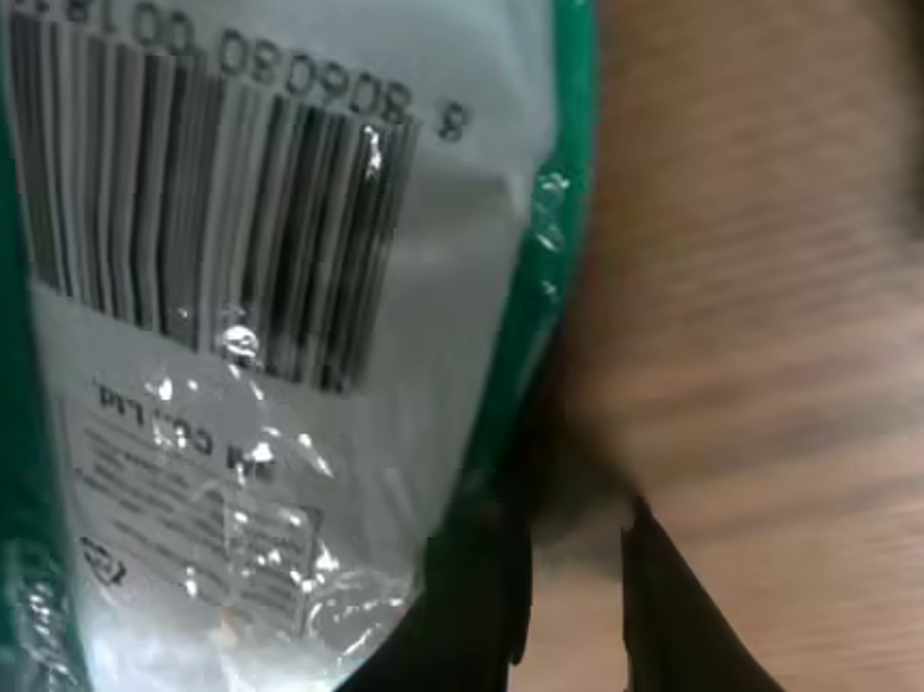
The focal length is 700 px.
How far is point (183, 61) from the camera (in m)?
0.064
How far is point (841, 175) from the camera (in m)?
0.072
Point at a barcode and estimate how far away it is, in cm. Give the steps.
Pixel: (213, 190)
Opposite edges: (18, 158), (386, 262)
Size in pixels = √((386 − 18)² + (262 − 158)²) = 382 px
Actual size ≈ 3.9 cm
Distance from the camera = focal length × actual size ÷ size in pixels = 700 × 3.9 ÷ 382 = 7.1 cm
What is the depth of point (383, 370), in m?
0.075
